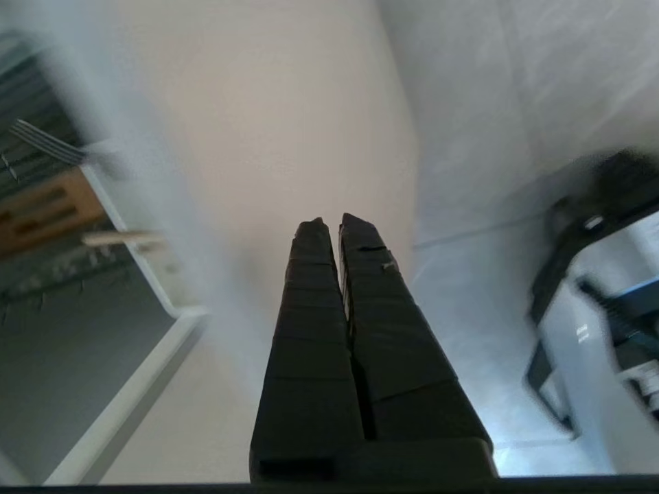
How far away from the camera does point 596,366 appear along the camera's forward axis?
27.45 inches

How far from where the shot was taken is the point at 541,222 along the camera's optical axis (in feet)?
2.89

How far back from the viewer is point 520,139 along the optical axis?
83.6 centimetres

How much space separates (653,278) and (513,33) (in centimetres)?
43.4

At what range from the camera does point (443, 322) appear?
3.307 feet

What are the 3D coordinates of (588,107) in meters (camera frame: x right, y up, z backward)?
(0.437, 0.237, -0.792)

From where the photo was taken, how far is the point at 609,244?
0.62 metres

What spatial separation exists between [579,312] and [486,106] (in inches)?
15.07

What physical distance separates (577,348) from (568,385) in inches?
2.82

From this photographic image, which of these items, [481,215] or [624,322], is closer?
[624,322]

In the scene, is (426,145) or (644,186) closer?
(644,186)

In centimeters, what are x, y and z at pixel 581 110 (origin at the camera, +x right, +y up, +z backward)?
(42.7, 23.2, -79.6)

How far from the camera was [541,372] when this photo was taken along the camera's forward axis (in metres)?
0.74

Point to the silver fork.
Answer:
(47, 141)

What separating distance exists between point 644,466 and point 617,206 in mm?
443

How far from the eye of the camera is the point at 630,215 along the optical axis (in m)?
0.61

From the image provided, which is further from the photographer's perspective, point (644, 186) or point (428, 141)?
point (428, 141)

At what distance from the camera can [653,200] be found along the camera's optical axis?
23.81 inches
